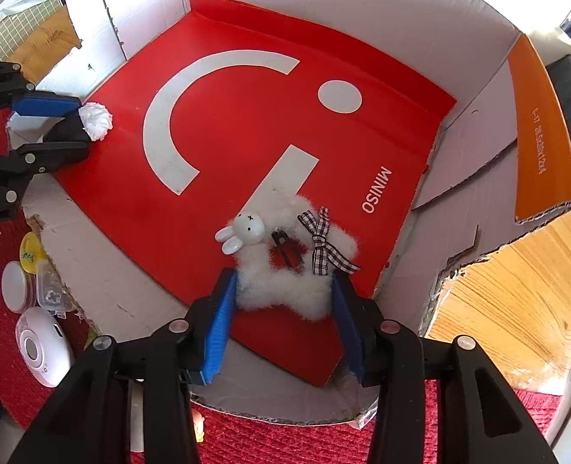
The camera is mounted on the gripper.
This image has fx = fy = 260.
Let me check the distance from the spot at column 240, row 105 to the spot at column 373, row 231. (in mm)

approx 113 millimetres

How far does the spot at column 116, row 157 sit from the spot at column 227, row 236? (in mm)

It's about 96 millimetres.

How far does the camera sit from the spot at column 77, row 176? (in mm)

Maybe 137 millimetres.

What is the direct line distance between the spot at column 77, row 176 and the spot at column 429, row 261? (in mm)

Roughly 210 millimetres.

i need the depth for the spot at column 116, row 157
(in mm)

That's 141 millimetres.

